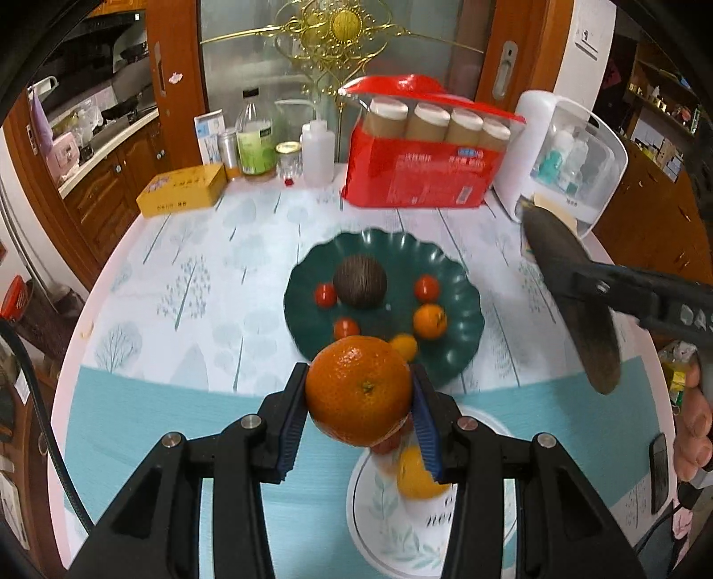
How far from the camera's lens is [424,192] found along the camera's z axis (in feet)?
1.441

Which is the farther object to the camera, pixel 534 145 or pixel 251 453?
pixel 534 145

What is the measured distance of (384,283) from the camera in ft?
0.996

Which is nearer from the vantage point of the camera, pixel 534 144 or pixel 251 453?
pixel 251 453

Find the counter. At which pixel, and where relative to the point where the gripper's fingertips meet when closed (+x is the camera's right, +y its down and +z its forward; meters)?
(178, 285), offset (-0.255, -0.059, 0.207)

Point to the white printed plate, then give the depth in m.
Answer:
(379, 512), 0.204 m

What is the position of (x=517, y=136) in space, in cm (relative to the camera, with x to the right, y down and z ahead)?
(31.4, -32.1, 39.2)

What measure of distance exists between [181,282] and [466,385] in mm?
404

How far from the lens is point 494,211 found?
503mm

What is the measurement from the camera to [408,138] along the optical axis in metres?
0.349

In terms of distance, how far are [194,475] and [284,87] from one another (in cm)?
64.1

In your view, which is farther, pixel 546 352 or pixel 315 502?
pixel 546 352

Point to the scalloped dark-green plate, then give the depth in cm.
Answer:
(463,338), 30.5 cm

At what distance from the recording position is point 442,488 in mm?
186

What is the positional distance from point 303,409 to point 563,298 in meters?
0.149

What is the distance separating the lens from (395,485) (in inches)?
8.72

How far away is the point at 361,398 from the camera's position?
0.304ft

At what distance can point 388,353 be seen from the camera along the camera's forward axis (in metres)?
0.105

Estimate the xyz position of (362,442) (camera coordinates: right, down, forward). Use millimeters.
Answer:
(3, 54, 96)

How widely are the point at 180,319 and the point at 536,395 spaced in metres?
0.471

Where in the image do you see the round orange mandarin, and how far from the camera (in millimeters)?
(358, 389), 94 millimeters
